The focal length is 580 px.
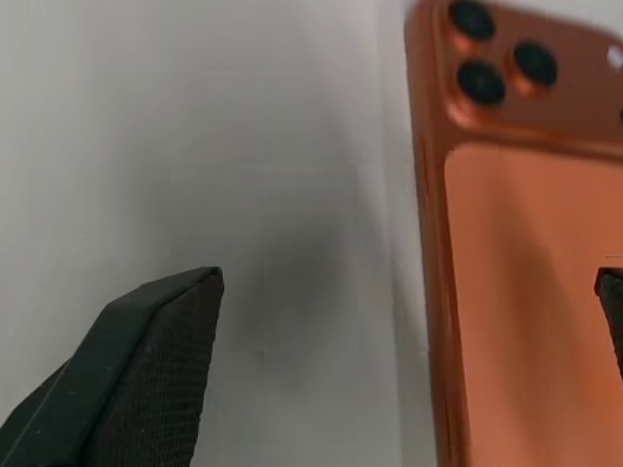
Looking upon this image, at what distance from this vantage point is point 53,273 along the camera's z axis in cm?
11.5

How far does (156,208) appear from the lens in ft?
0.406

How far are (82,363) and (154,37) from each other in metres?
0.093

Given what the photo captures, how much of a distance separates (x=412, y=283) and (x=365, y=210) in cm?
2.1

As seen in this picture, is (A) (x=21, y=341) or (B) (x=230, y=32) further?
(B) (x=230, y=32)

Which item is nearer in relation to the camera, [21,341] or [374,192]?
[21,341]

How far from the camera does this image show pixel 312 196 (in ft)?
0.446

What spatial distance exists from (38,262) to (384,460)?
0.262ft

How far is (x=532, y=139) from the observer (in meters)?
0.144

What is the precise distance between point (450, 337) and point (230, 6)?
96 mm

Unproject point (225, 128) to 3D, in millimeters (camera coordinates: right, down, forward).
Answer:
(-20, -24, 135)

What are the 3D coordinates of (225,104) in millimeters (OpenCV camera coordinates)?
(-20, -30, 137)

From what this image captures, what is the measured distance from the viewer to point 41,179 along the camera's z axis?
0.120m

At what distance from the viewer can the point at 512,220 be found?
0.436 feet

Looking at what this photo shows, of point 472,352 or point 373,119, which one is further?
point 373,119

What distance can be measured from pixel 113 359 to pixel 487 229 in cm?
9.0

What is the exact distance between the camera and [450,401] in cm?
11.5

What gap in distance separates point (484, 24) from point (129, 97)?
0.092 meters

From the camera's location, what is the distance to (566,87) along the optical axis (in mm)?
154

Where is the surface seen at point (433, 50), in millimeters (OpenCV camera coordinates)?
(31, -46, 143)

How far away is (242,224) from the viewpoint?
5.04 inches
